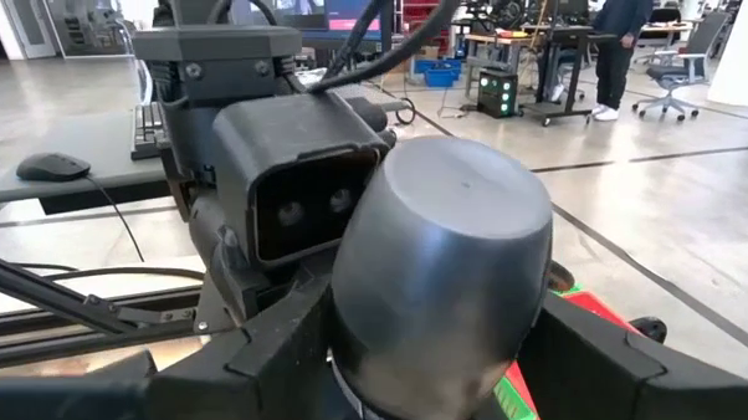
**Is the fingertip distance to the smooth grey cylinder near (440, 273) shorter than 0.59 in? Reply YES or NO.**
NO

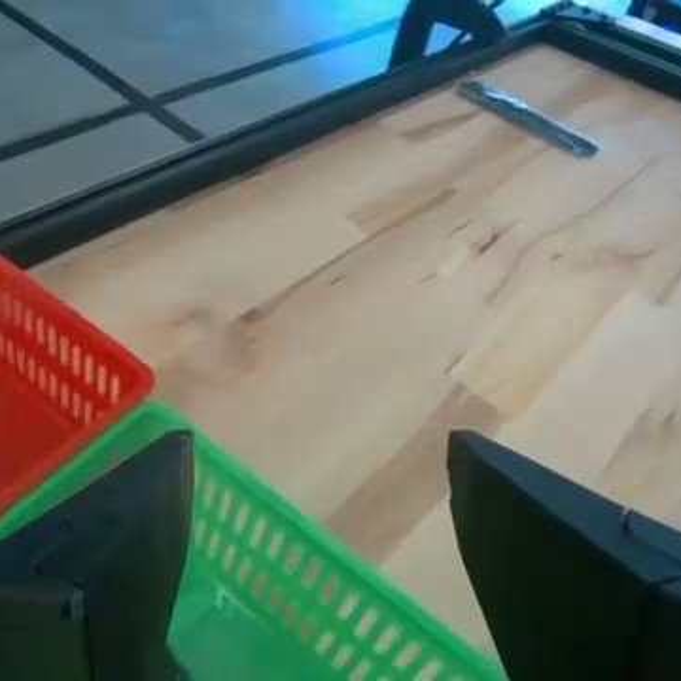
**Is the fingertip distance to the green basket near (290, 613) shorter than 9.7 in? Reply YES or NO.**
YES

